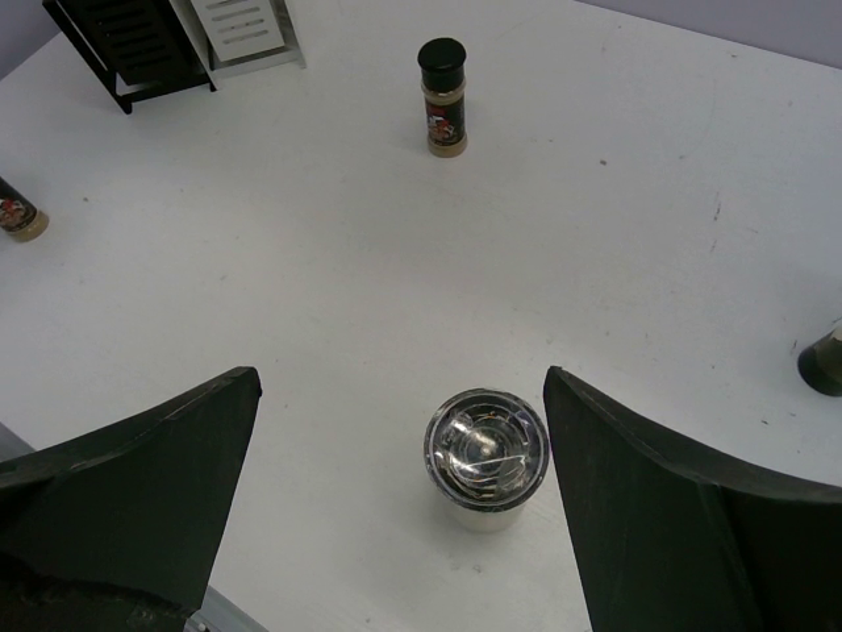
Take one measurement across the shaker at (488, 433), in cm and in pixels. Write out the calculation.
Physical size ~ 6.1 cm
Endpoints: (476, 512), (496, 391)
Apparent size = sqrt((496 - 476)**2 + (512 - 391)**2) = 123 px
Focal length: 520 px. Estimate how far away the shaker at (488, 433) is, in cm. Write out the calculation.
Distance = focal length * physical size / apparent size = 520 * 6.1 / 123 = 25.8 cm
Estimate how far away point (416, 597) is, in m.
0.35
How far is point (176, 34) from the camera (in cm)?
54.2
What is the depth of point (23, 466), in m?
0.08
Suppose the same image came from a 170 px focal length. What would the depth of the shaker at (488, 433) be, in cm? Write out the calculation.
Distance = focal length * physical size / apparent size = 170 * 6.1 / 123 = 8.4 cm
